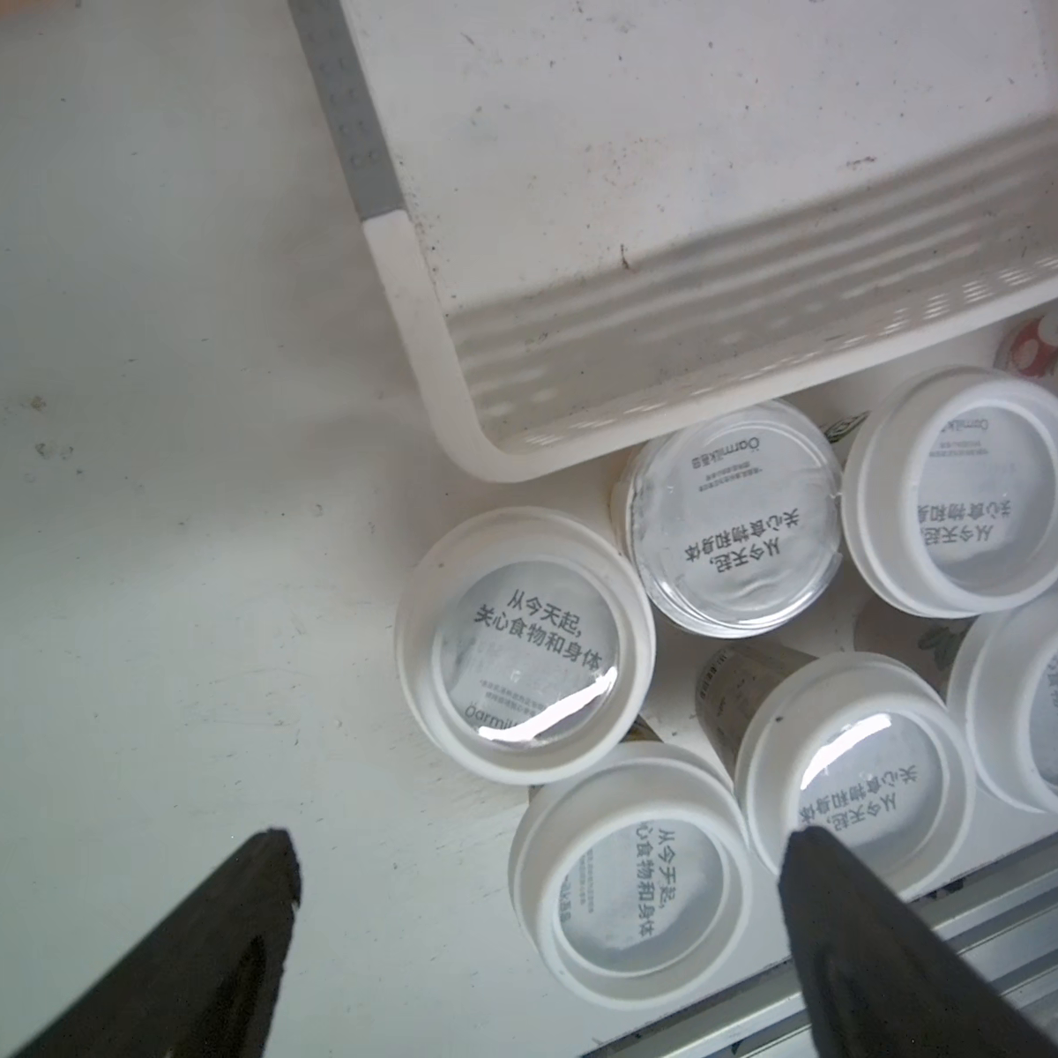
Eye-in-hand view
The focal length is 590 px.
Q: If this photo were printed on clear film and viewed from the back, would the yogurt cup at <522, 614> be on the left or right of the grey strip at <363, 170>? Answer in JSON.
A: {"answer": "left"}
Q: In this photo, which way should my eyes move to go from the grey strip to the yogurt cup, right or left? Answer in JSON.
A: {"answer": "right"}
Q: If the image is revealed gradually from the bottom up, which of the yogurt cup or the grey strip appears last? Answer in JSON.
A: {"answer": "the grey strip"}
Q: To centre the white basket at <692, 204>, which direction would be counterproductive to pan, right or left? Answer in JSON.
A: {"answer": "left"}
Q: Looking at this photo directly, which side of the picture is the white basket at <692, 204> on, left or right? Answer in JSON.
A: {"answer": "right"}
